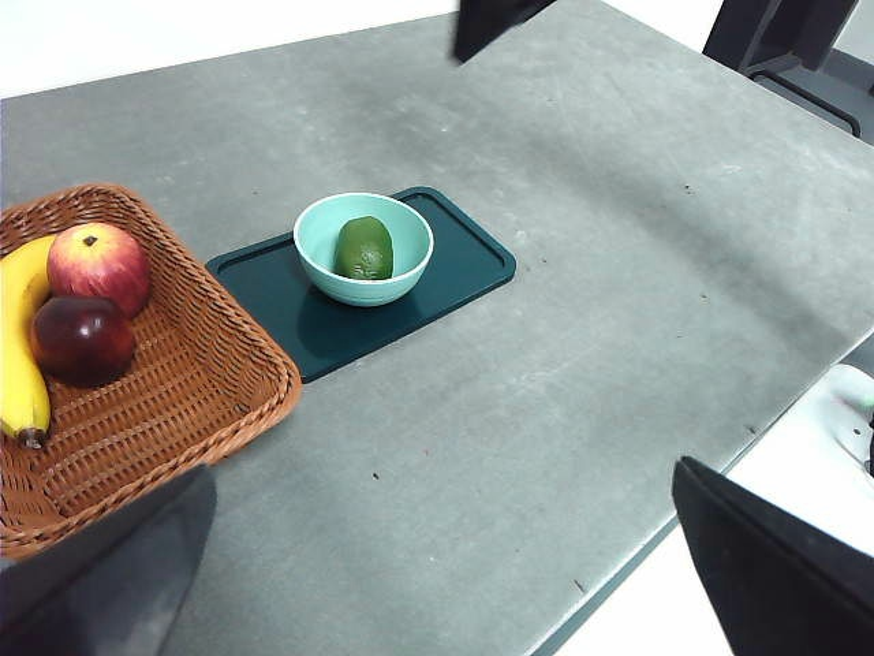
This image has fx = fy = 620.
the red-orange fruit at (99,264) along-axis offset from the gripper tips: 0.335 meters.
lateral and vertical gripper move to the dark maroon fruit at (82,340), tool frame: Left 0.247 meters and down 0.084 meters.
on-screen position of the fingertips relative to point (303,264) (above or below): Below.
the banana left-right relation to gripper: Left.
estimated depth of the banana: 0.429 meters.
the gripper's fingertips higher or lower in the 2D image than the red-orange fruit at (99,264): Lower.
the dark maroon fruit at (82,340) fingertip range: 0.387 meters.
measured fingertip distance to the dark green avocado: 0.436 meters.
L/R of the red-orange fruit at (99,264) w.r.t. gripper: Left.
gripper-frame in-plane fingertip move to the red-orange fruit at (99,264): Left 0.254 meters and down 0.044 meters.
